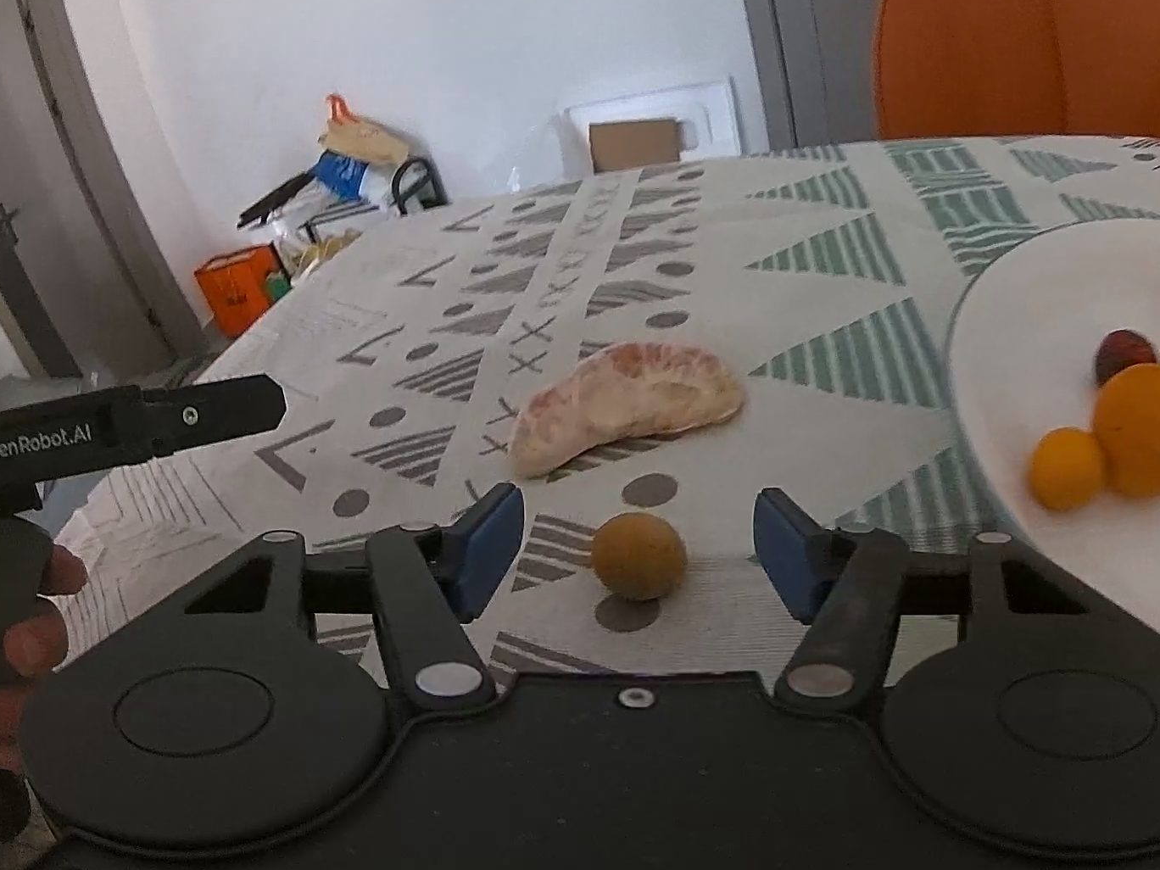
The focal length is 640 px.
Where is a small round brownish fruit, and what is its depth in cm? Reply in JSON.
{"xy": [638, 556], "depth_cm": 16.6}
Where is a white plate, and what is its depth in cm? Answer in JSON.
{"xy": [1034, 295], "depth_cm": 19.5}
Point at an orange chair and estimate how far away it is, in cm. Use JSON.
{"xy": [1051, 41], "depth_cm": 53.3}
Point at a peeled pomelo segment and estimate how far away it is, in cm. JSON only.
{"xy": [629, 405], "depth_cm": 22.9}
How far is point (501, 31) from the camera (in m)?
1.552
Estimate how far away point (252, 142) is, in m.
1.884
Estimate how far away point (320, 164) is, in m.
1.685
